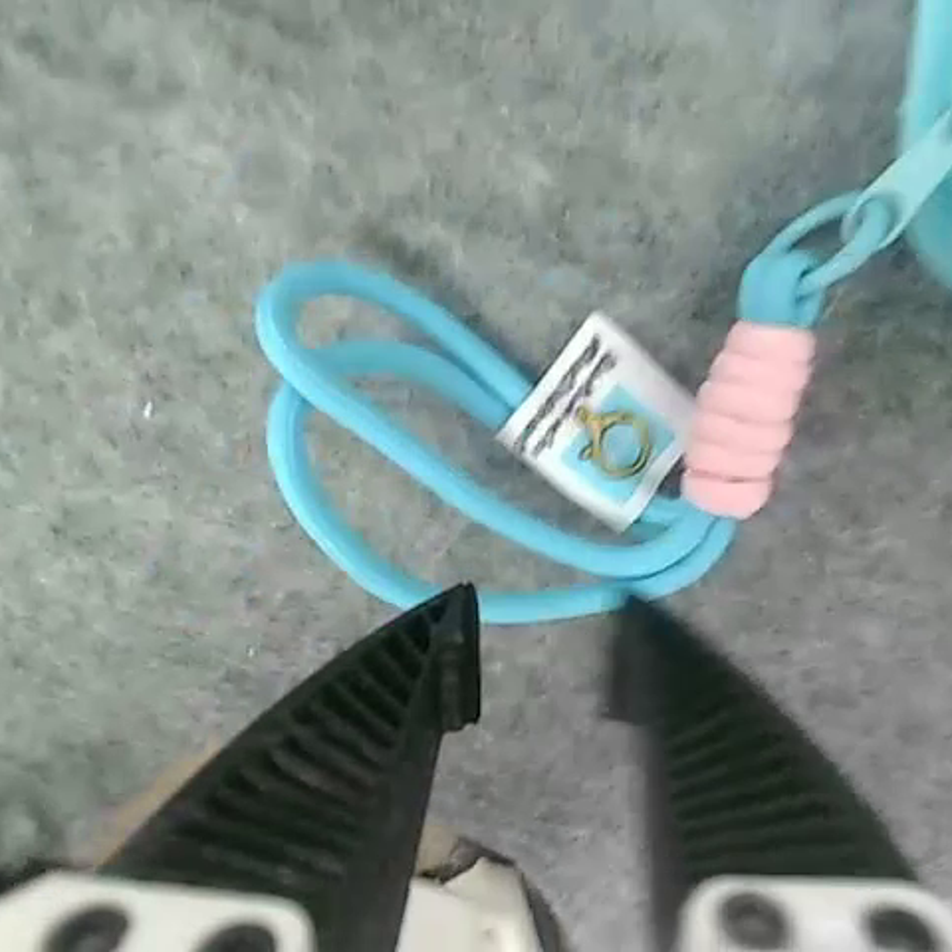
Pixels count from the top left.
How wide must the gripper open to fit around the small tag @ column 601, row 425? I'd estimate 2.9 cm.
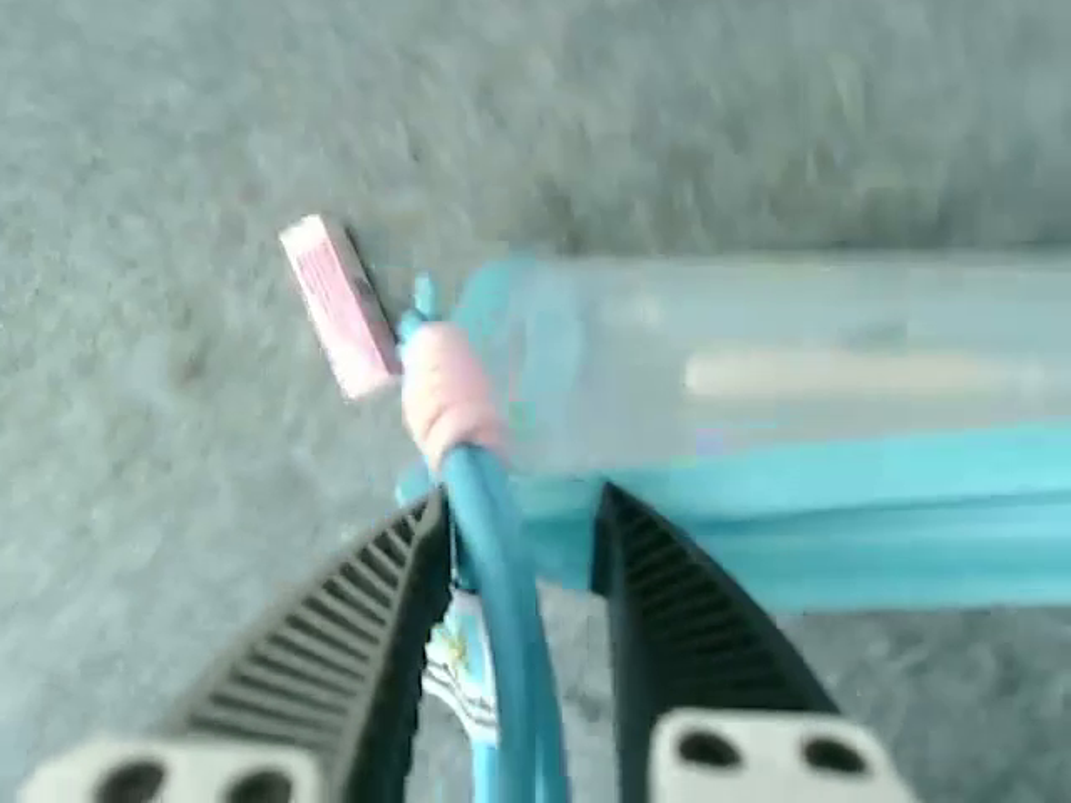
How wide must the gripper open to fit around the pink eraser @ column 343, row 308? I'd estimate 2.0 cm.
